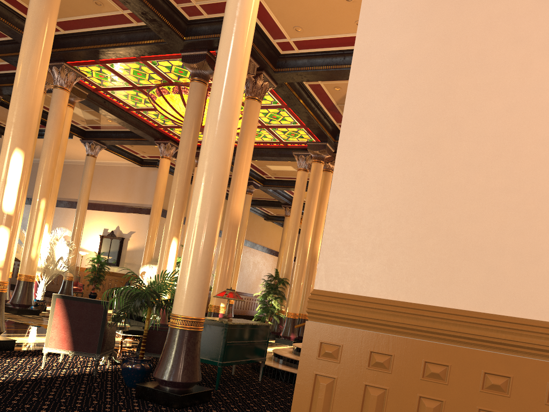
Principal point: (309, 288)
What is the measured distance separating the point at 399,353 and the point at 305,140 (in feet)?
41.5

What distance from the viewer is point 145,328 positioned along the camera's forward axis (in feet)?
17.7

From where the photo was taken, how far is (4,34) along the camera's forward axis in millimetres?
10443

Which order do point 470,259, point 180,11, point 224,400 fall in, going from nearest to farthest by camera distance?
point 470,259, point 224,400, point 180,11

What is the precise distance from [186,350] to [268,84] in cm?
719

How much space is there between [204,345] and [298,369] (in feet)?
11.0

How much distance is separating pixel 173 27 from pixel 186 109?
1.46 m

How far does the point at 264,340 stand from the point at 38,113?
4.46m

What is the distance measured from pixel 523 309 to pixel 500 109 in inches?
44.5

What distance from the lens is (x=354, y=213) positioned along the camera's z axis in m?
2.87

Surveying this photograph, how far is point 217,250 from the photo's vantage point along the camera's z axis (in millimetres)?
24445

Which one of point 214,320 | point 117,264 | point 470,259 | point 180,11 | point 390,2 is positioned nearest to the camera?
point 470,259

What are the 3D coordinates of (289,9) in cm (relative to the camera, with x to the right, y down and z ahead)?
(-44, -482, 806)

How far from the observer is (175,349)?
487 centimetres

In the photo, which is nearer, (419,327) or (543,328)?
(543,328)

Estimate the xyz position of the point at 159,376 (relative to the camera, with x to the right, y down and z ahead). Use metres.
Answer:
(-1.56, 0.90, 4.84)

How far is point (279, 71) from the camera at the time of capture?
970 cm

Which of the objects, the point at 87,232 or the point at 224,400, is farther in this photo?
the point at 87,232

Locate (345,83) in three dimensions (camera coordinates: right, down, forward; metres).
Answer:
(0.69, -4.57, 10.39)

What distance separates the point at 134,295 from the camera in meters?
5.04

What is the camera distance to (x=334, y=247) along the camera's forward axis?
2901 millimetres

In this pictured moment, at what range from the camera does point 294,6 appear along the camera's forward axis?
7936 mm

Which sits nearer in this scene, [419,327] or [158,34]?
[419,327]
